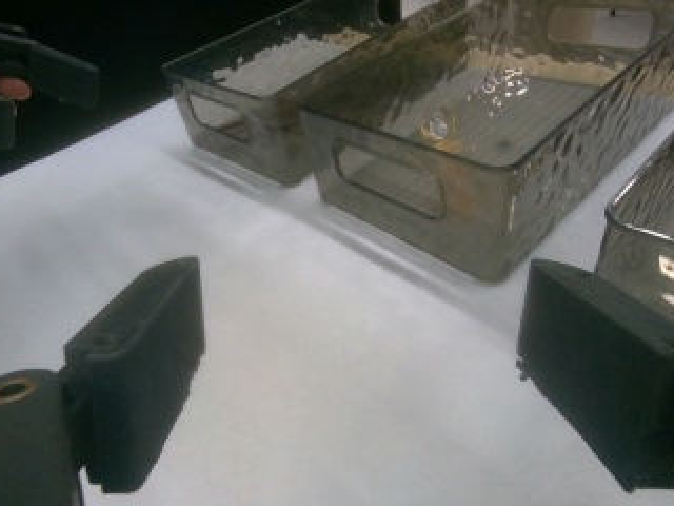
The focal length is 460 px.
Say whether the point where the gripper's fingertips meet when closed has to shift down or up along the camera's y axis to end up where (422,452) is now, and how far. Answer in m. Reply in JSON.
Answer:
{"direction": "down", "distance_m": 0.078}

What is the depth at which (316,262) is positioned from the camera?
295 mm

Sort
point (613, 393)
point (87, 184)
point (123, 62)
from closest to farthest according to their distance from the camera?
1. point (613, 393)
2. point (87, 184)
3. point (123, 62)

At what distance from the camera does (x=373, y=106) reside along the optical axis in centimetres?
34.4

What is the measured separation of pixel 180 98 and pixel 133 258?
6.27 inches

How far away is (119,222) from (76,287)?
7.3cm

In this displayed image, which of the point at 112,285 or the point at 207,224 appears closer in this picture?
the point at 112,285

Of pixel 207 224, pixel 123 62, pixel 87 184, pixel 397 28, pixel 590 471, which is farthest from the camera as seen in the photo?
pixel 123 62

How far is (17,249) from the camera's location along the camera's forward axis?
14.33 inches

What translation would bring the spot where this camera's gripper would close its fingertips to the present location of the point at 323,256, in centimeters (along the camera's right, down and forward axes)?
(-1.4, -0.5, 18.6)

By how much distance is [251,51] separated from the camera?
1.505 feet

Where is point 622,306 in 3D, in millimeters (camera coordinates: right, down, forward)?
(47, 9, 77)

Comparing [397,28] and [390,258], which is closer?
[390,258]

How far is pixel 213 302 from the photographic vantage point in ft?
0.931

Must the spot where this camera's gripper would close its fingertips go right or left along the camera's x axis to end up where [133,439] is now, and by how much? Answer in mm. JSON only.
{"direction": "left", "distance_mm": 33}

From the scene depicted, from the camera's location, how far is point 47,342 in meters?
0.280

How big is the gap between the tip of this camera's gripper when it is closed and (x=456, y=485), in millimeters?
121

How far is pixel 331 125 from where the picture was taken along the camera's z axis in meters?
0.275

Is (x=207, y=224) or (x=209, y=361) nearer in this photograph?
(x=209, y=361)

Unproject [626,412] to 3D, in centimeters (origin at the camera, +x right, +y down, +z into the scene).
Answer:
(4.5, 2.4, 7.2)

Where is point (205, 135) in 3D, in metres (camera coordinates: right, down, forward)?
(-0.119, -0.106, 0.410)

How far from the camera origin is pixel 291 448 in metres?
0.206

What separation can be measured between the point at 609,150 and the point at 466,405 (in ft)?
0.626

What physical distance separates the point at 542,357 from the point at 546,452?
0.123 meters

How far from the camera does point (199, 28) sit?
991 mm

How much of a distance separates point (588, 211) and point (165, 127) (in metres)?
0.412

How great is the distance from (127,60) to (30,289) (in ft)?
2.720
